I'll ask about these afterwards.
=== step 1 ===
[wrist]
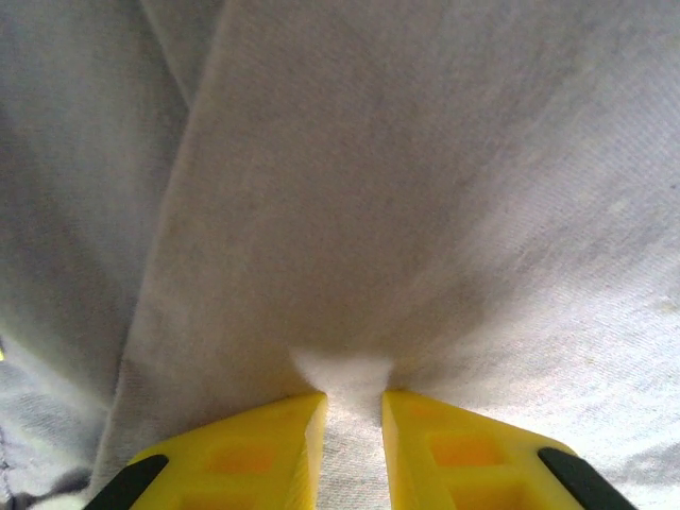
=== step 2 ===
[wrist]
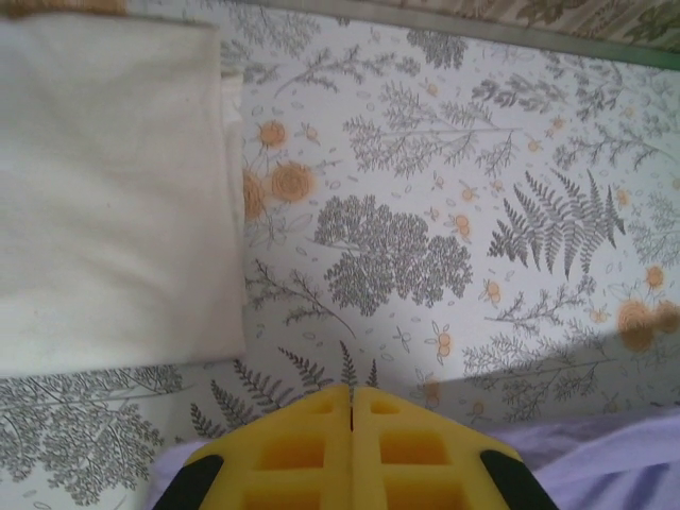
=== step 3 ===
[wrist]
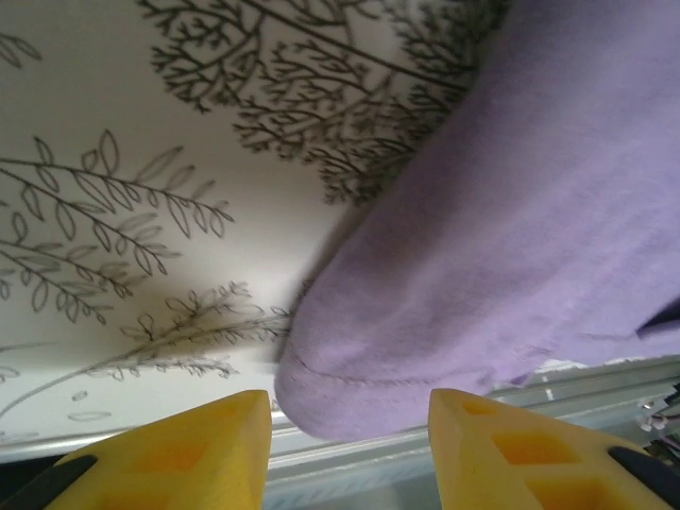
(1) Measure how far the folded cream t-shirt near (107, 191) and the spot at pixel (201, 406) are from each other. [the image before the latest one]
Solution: 0.143 m.
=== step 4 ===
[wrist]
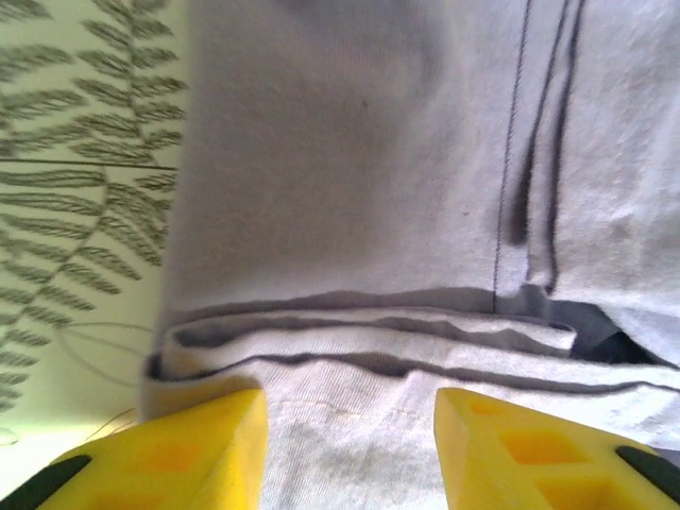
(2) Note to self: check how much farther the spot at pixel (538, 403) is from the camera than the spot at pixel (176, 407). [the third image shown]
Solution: 0.123 m.
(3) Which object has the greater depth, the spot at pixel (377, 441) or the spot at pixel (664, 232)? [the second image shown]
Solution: The spot at pixel (664, 232).
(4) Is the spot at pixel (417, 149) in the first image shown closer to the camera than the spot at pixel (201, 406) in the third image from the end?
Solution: Yes.
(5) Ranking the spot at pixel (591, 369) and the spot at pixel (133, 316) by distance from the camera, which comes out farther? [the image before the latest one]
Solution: The spot at pixel (591, 369).
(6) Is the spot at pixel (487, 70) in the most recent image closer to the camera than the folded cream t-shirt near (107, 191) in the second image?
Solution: Yes.
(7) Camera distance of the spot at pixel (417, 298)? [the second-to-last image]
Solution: 0.091 m.
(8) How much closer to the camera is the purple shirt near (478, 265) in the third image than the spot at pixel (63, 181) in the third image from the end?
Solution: 0.150 m.
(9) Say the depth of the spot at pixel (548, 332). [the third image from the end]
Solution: 0.344 m.
